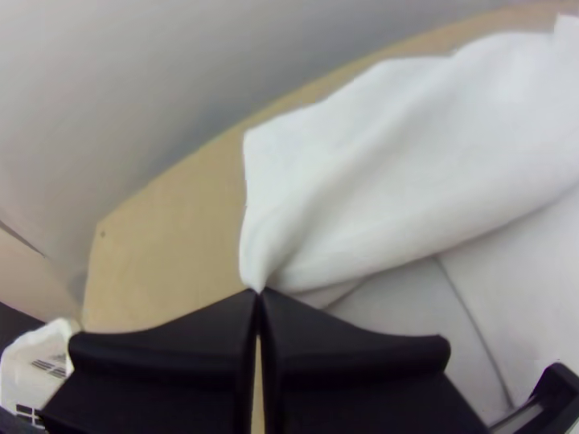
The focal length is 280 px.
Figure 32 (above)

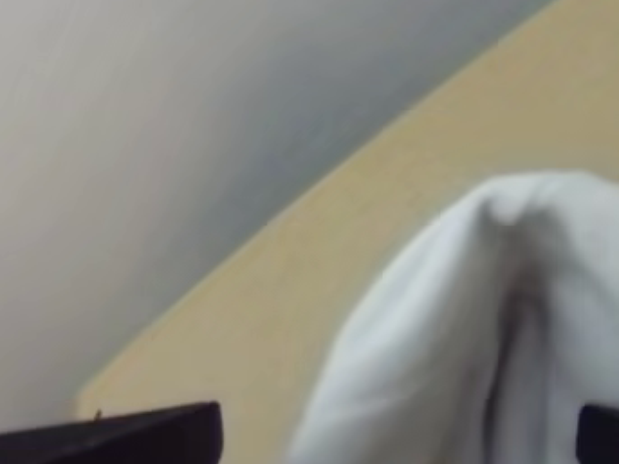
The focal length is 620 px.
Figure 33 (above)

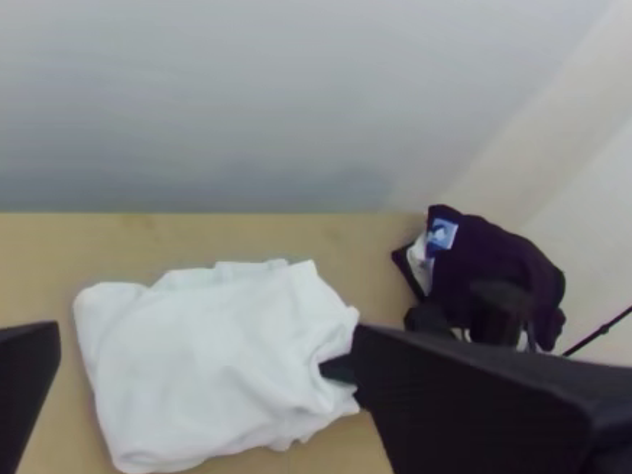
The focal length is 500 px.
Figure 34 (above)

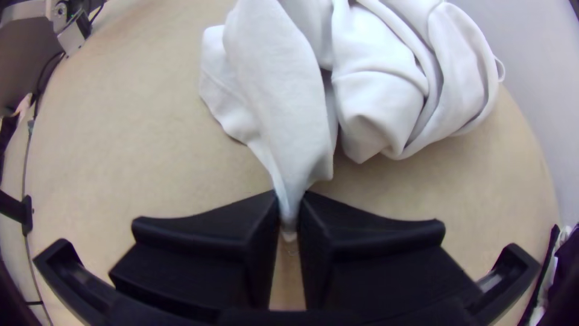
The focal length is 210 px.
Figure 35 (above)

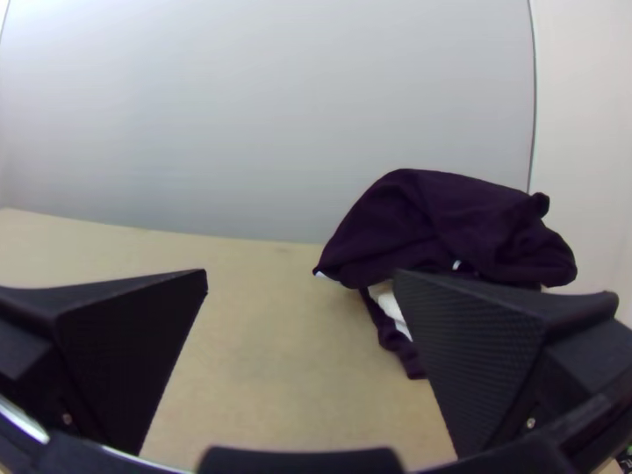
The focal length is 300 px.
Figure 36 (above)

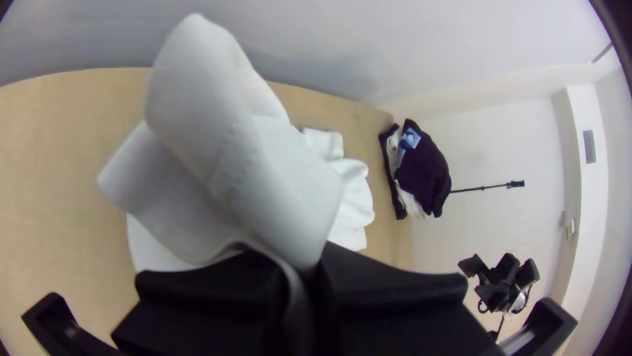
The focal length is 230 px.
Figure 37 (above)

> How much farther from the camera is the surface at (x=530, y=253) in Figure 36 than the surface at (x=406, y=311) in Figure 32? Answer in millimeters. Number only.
117
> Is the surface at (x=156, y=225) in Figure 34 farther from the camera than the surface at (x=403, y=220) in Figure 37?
no
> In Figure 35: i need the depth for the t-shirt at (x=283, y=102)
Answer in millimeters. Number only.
88
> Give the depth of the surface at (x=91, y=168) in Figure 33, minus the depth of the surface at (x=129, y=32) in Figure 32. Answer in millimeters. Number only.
144
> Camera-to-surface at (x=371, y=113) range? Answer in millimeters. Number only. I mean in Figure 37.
609
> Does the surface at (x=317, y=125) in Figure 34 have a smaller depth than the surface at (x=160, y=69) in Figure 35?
no
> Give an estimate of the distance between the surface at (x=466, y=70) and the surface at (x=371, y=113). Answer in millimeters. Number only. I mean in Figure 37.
515
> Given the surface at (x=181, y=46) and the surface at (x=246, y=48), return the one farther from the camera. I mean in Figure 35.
surface at (x=181, y=46)
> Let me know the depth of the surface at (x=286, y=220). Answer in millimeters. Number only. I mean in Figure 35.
89
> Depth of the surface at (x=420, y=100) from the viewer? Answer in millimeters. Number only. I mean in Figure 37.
1051
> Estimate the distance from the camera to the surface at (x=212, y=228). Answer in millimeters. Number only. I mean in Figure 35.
45
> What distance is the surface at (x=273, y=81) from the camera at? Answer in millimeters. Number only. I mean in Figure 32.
342
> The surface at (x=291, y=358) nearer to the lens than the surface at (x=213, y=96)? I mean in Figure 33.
yes
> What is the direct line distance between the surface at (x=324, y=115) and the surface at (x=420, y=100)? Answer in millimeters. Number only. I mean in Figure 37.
920
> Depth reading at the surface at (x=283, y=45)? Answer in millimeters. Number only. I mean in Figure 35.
84
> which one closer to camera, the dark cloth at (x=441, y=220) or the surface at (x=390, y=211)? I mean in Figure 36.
dark cloth at (x=441, y=220)
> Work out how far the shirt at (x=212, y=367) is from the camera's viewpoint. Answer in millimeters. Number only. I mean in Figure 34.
410
